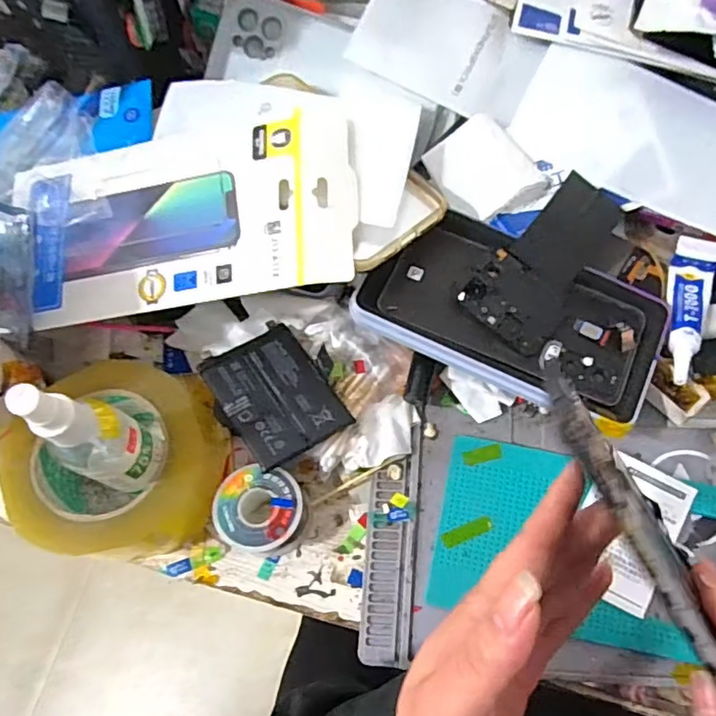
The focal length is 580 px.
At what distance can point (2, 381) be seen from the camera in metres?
0.375

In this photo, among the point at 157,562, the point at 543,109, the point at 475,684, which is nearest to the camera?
the point at 475,684

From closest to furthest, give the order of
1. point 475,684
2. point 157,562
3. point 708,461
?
point 475,684
point 708,461
point 157,562

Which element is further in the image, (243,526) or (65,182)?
(65,182)

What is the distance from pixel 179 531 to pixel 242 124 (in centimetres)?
26.3

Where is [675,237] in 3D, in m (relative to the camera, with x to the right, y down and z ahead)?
(0.217, -0.078, 0.386)

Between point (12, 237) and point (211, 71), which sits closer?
point (12, 237)

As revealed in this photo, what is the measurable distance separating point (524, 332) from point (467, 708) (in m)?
0.235

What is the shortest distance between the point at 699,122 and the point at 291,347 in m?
0.308

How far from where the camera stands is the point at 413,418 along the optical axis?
1.243 feet

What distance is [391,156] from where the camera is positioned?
391mm

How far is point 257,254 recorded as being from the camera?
363 mm

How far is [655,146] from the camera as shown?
1.286ft

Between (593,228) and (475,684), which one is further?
(593,228)

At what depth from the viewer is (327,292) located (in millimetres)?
398

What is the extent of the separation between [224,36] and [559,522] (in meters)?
0.417

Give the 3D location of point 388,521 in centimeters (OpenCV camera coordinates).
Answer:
(2.1, 10.7, 35.5)

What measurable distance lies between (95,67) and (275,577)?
0.391m

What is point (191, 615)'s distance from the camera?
961 millimetres

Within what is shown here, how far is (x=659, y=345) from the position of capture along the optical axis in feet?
1.152

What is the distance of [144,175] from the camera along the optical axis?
411 mm

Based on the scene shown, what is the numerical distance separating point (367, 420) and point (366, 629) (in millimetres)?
132

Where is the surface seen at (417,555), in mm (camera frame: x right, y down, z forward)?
(39, 126, 343)
